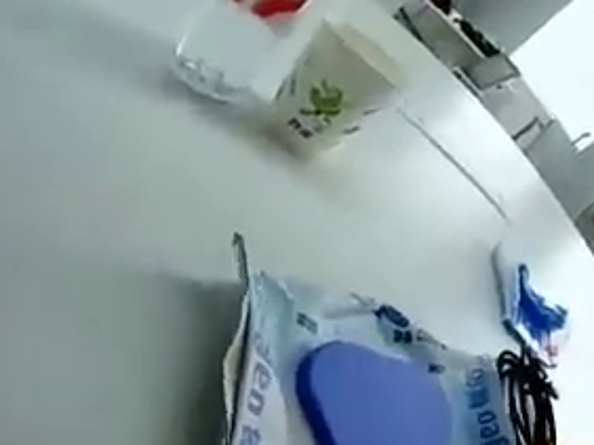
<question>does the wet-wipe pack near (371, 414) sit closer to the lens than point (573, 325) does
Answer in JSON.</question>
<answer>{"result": true}</answer>
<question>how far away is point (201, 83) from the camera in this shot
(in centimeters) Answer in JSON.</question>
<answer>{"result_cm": 26.2}</answer>
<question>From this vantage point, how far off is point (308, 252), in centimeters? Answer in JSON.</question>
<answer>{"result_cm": 24.7}</answer>
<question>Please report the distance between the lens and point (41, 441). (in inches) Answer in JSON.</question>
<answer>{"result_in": 4.3}</answer>
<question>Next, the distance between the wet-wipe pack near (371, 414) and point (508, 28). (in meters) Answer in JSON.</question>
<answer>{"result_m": 5.147}</answer>
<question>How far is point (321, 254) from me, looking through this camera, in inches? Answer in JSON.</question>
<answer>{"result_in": 9.9}</answer>
